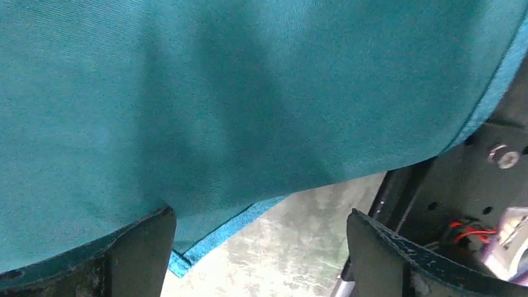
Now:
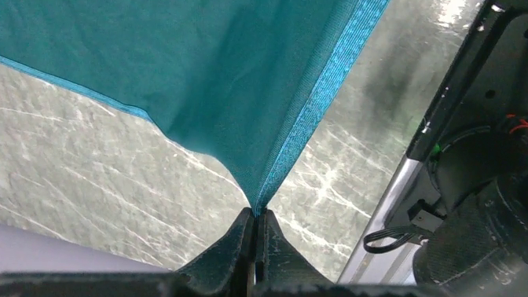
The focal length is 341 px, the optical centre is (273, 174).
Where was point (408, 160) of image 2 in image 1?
[343, 283]
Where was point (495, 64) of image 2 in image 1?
[435, 173]
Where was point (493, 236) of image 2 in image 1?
moved
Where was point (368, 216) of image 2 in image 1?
out of view
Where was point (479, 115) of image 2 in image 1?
[422, 228]
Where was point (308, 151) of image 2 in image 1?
out of view
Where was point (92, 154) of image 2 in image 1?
out of view
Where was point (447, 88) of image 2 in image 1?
[383, 202]
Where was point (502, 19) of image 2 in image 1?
moved
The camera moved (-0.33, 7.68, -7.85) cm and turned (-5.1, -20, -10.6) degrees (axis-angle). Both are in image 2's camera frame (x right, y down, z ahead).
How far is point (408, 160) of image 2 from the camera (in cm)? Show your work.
In image 1: (343, 283)
Lens distortion: small
Without the rotation = (343, 283) rotated by (5.1, 20, 10.6) degrees = (455, 286)
Parallax in y = 286 - 160 = 126 px
Pixels from centre = 286 - 174 = 112 px
Depth = (focal length * move down - pixels from centre * move ahead) / parallax = (341 * 7.68 - 112 * (-7.85)) / 126 = (2618.88 - (-879.2)) / 126 = 3498.08 / 126 = 27.8 cm
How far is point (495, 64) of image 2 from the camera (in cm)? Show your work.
In image 1: (435, 173)
Lens distortion: small
Without the rotation = (435, 173) rotated by (5.1, 20, 10.6) degrees = (618, 189)
Parallax in y = 189 - 64 = 125 px
Pixels from centre = 189 - 174 = 15 px
Depth = (focal length * move down - pixels from centre * move ahead) / parallax = (341 * 7.68 - 15 * (-7.85)) / 125 = (2618.88 - (-117.75)) / 125 = 2736.63 / 125 = 21.9 cm
